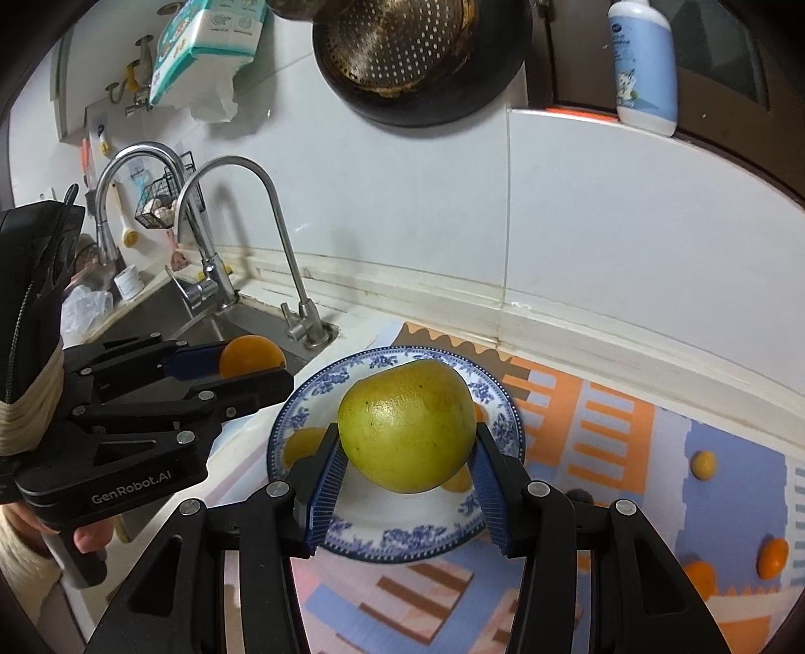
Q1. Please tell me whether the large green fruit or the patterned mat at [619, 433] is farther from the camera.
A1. the patterned mat

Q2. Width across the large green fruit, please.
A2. 0.047 m

